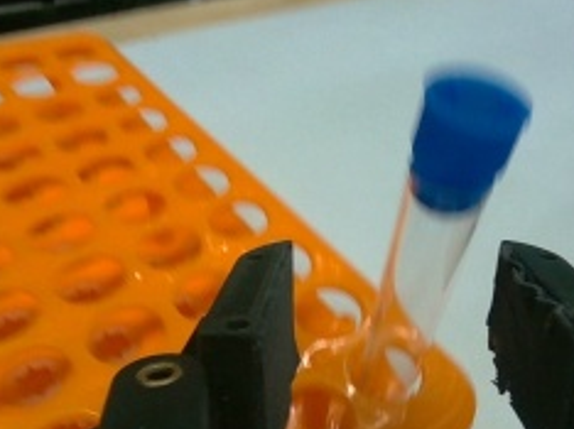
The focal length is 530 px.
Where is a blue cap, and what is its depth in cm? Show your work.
Location: (477, 109)
Opposite edges: (442, 209), (486, 76)
Span in the image = √((486 − 442)² + (209 − 76)²) = 140 px
True span ≈ 2.2 cm
Depth = focal length × true span ÷ span in the image = 530 × 2.2 ÷ 140 = 8.3 cm
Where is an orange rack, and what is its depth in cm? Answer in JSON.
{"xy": [47, 214], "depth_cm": 15.7}
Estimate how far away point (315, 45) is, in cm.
37.5
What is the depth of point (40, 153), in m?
0.178
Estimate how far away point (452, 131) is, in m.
0.077
